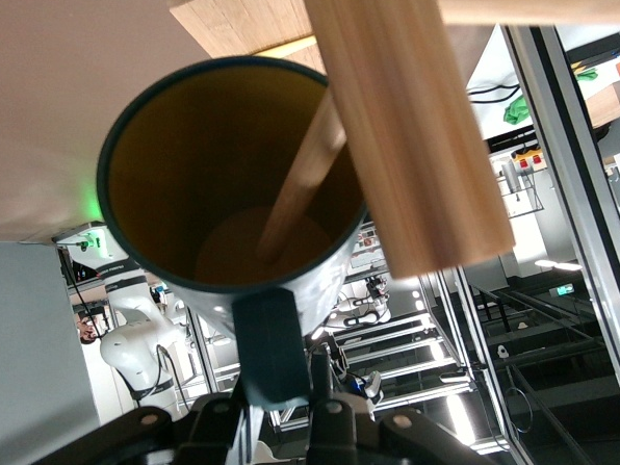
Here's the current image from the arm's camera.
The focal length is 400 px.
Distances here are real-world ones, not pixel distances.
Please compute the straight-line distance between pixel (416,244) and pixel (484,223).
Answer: 0.5 inches.
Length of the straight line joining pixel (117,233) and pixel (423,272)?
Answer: 3.4 inches.
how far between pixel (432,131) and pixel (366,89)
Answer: 0.5 inches.
